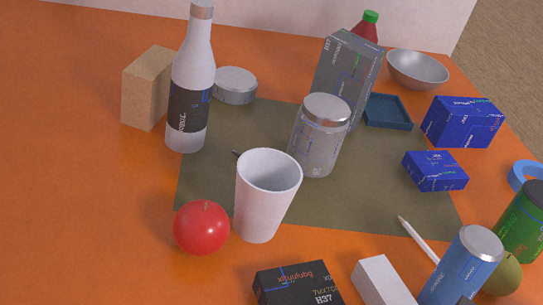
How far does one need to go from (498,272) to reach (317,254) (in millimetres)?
234

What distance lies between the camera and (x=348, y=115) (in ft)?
2.343

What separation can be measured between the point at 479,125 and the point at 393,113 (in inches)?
6.42

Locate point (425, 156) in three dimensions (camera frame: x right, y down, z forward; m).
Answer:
(0.264, 0.007, 0.831)

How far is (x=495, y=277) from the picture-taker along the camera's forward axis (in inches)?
24.64

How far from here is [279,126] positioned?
2.816 ft

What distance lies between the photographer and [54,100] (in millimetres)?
787

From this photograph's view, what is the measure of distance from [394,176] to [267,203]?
311mm

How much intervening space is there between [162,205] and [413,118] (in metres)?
0.550

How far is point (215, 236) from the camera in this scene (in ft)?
1.907

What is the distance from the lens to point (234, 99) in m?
0.866

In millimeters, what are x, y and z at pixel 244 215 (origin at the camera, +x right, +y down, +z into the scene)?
(-33, 77, 614)

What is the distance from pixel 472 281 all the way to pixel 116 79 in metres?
0.647

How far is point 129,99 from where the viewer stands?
0.746m

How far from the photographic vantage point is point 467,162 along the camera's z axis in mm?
896

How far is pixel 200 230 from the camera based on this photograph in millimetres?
574

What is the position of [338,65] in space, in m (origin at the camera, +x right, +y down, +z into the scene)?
(0.112, -0.144, 0.811)

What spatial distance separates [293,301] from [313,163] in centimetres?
24.4
